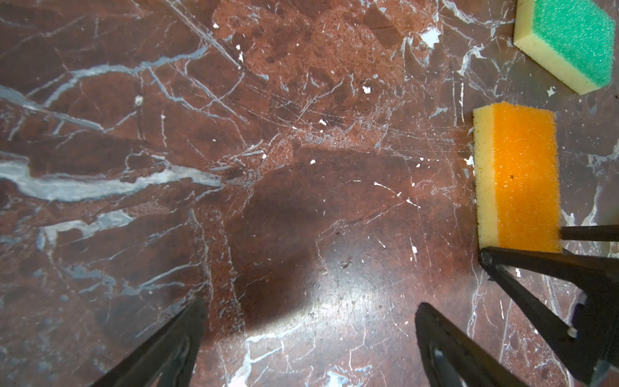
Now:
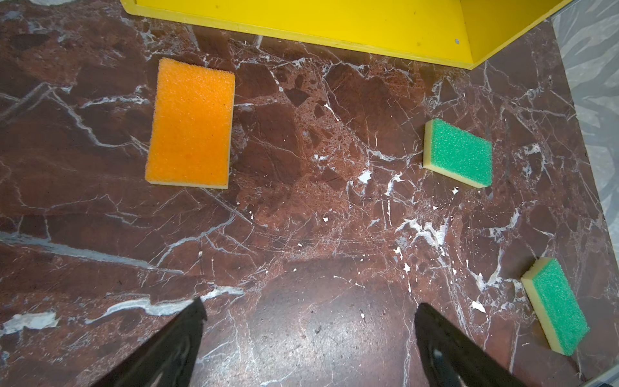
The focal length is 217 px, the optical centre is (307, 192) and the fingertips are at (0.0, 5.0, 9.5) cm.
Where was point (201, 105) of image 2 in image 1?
out of view
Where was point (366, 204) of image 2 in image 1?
[430, 80]
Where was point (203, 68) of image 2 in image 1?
out of view
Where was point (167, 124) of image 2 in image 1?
out of view
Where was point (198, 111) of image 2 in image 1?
out of view
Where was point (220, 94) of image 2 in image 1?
out of view
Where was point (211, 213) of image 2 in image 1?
[162, 31]
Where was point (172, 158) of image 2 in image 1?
out of view
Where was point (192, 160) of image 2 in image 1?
out of view
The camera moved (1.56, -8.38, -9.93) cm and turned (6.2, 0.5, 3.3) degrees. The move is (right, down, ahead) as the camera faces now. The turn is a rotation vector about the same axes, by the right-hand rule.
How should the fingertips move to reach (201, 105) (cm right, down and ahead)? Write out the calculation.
Same point in image 1: out of view, so can't triangulate
Depth ≈ 21.8 cm
Right of the camera ≈ -10.7 cm
Down from the camera ≈ -8.2 cm
Offset = (right, down, depth) - fingertips = (-10.7, -8.2, 21.8) - (0.0, 5.0, 9.5) = (-10.7, -13.2, 12.3) cm
Between the fingers? no
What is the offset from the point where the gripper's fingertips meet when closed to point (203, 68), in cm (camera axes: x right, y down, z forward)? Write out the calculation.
Same point in image 1: out of view, so can't triangulate
Depth ≈ 22.3 cm
Right of the camera ≈ -10.8 cm
Down from the camera ≈ -11.9 cm
Offset = (right, down, depth) - fingertips = (-10.8, -11.9, 22.3) - (0.0, 5.0, 9.5) = (-10.8, -16.9, 12.8) cm
Between the fingers? no
